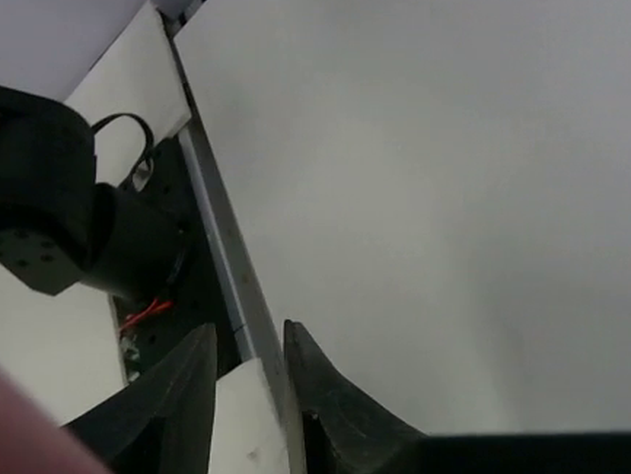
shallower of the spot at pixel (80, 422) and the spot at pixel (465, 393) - The spot at pixel (80, 422)
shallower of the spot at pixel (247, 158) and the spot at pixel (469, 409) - The spot at pixel (469, 409)
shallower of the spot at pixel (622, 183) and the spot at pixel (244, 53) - The spot at pixel (622, 183)
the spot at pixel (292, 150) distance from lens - 13.4 inches
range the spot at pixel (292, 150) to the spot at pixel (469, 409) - 7.1 inches
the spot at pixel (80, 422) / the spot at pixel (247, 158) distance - 11.6 inches
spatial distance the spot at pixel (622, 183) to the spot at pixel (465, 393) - 3.8 inches
